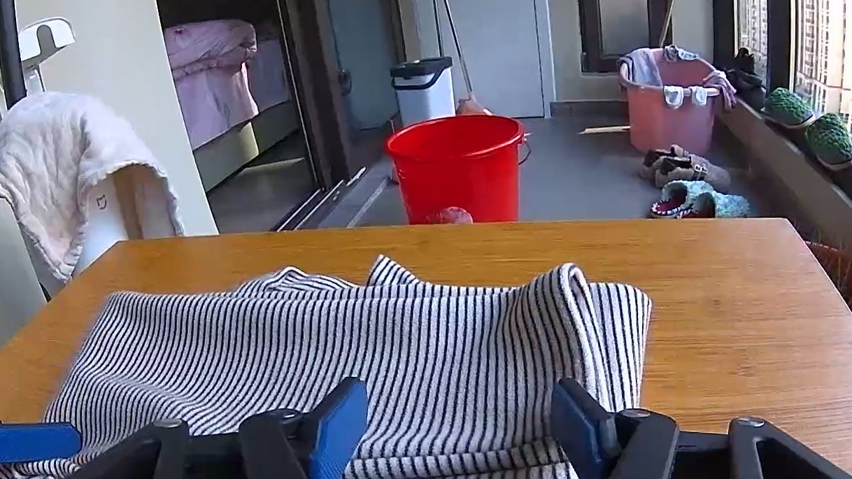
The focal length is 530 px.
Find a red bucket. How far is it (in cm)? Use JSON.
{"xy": [459, 170], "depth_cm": 113.6}
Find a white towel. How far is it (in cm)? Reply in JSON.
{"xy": [67, 163], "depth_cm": 38.3}
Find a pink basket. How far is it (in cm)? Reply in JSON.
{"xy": [665, 114], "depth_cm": 168.2}
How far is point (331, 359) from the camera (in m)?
0.19
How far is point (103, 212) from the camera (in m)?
0.45
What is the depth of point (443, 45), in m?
2.24
